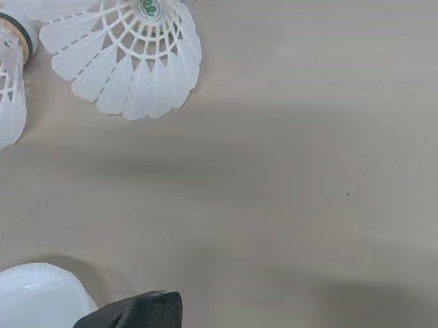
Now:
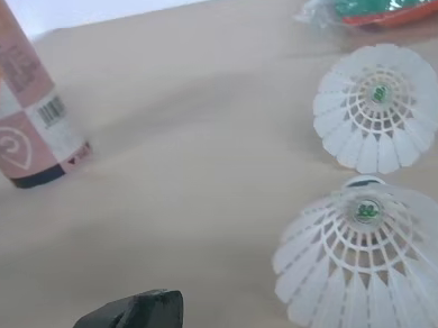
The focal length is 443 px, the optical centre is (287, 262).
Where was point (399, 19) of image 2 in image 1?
out of view
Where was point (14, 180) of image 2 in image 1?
out of view
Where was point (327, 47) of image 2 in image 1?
out of view
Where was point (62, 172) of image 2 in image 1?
out of view
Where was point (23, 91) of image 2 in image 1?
out of view
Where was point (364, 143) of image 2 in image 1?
out of view
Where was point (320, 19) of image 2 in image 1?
out of view
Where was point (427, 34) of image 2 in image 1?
out of view
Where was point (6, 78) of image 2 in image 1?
out of view
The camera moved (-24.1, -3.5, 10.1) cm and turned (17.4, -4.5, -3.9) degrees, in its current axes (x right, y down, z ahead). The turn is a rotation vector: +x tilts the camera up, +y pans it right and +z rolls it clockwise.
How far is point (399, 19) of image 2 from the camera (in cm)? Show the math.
Same point in image 1: out of view, so can't triangulate
Depth ≈ 33.9 cm
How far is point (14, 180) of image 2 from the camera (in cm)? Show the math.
Same point in image 1: out of view, so can't triangulate
Depth ≈ 31.5 cm
